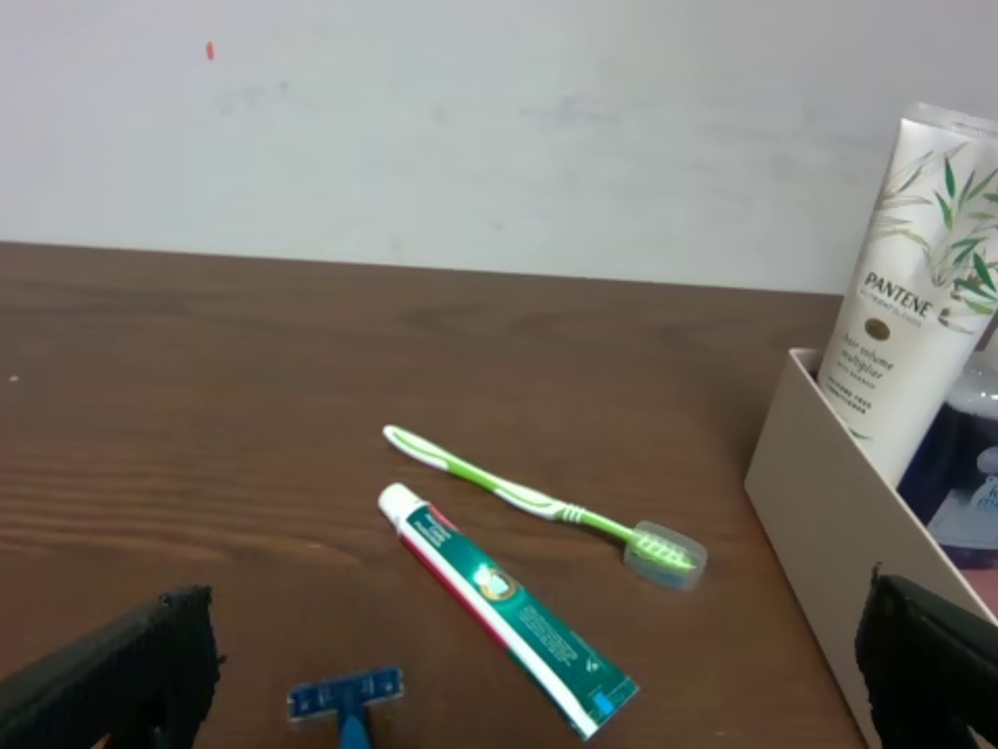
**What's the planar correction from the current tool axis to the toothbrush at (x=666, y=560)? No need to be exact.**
right: 7 centimeters; down: 15 centimeters

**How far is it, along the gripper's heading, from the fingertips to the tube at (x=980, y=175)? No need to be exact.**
18 centimeters

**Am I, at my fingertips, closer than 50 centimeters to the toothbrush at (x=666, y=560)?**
yep

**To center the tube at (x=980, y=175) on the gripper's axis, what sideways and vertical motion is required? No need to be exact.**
right: 17 centimeters; up: 3 centimeters

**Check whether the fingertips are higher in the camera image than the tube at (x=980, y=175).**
nope

